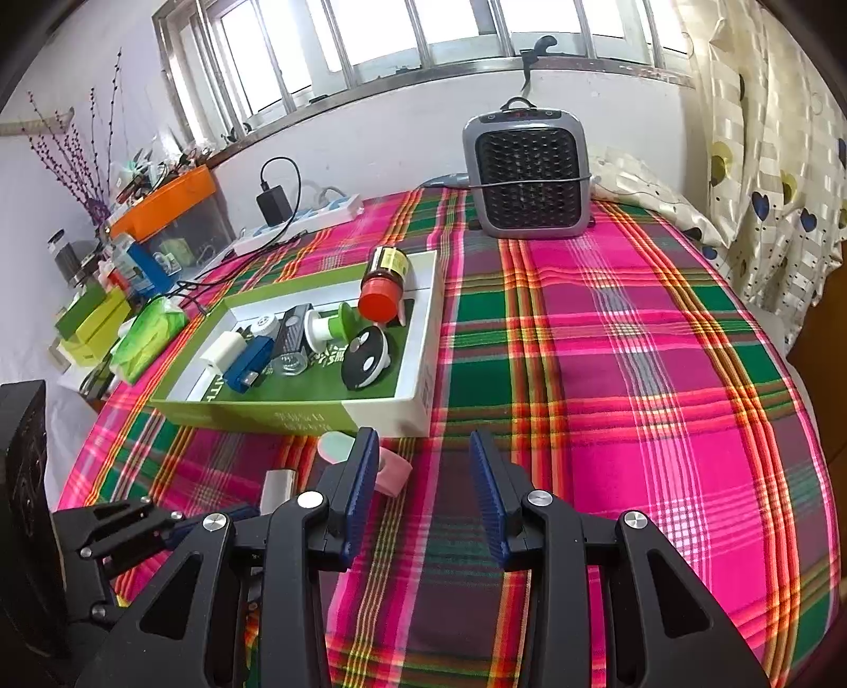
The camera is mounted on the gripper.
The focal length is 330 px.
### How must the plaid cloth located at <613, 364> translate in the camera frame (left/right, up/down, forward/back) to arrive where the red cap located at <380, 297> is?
Left: 142 mm; up: 43 mm; forward: 34 mm.

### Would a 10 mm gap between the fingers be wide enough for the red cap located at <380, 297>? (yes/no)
No.

